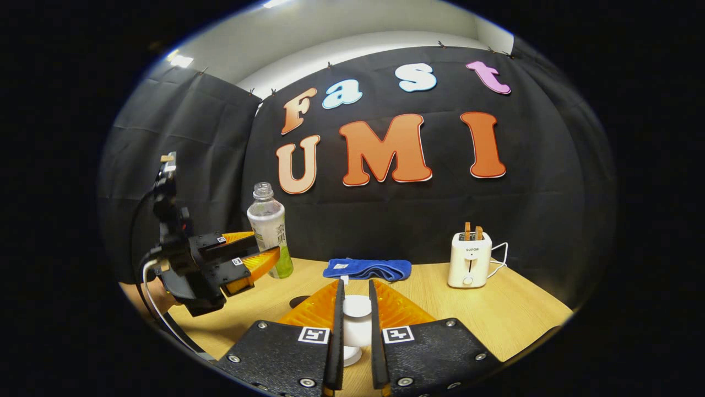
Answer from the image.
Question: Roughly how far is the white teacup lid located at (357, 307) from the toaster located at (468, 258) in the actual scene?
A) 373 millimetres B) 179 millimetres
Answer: A

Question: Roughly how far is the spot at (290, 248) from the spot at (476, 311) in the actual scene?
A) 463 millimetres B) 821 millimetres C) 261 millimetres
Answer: B

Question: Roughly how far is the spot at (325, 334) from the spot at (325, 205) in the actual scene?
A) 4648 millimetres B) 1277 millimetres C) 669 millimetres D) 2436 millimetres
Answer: C

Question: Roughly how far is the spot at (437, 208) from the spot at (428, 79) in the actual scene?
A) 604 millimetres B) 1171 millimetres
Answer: A

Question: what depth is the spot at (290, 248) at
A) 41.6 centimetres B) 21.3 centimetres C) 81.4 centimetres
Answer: C

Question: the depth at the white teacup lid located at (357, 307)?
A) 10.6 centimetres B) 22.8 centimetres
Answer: A

